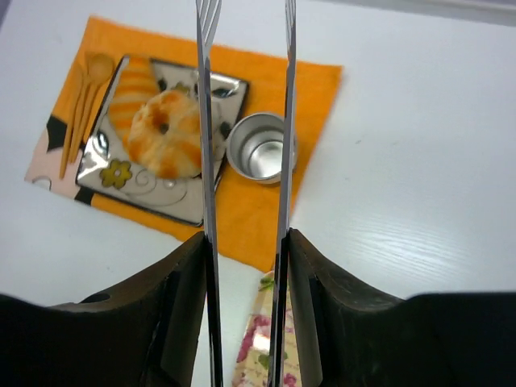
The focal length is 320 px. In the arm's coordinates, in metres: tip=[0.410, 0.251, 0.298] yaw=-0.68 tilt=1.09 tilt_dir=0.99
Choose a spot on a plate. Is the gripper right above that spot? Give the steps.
Plate: pixel (108, 172)
Where the gripper would land: (293, 252)
Error right in the picture ≈ -0.255 m
Error up in the picture ≈ 0.113 m
Picture right, in the arm's axes = (cos(yaw), sin(yaw)) = (cos(-0.68), sin(-0.68)) = (0.778, -0.629)
Picture up, in the arm's axes = (-sin(yaw), cos(yaw)) = (0.629, 0.778)
Move = error right · picture right + error up · picture up = -0.255 · (0.778, -0.629) + 0.113 · (0.629, 0.778) = (-0.127, 0.248) m
Target = tip + move = (0.410, 0.251) + (-0.127, 0.248) = (0.283, 0.499) m
Distance to move = √((-0.127)² + 0.248²) = 0.279 m
Lined up (within 0.02 m)? 0.279 ≥ 0.02, so no
